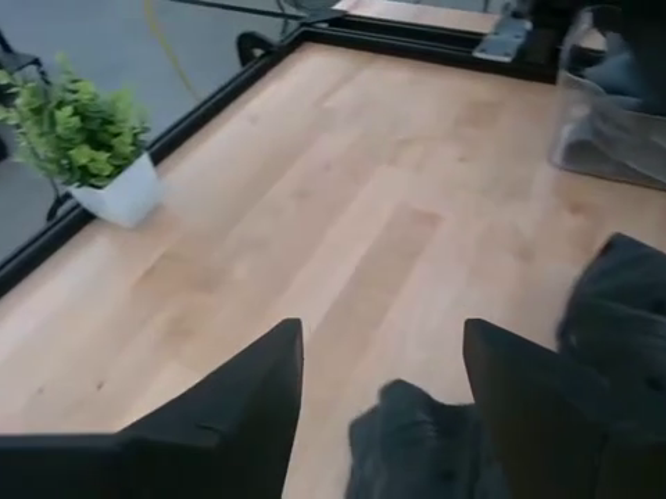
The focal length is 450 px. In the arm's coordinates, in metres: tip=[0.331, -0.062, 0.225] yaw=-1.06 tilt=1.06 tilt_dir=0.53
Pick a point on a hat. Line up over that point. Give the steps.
Hat: at (640, 333)
Spot straight below the gripper: below the picture
Error right in the picture: about 0.173 m
Error up in the picture: about 0.086 m
Picture right, in the arm's axes = (cos(yaw), sin(yaw)) = (cos(-1.06), sin(-1.06)) = (0.489, -0.872)
Picture up, in the arm's axes = (-sin(yaw), cos(yaw)) = (0.872, 0.489)
Move = error right * picture right + error up * picture up = 0.173 * (0.489, -0.872) + 0.086 * (0.872, 0.489) = (0.160, -0.109) m
Goal = tip + move = (0.331, -0.062) + (0.160, -0.109) = (0.491, -0.171) m
Length of the move = sqrt(0.160^2 + (-0.109)^2) = 0.194 m
Already lined up (within 0.02 m)? 0.194 >= 0.02, so no
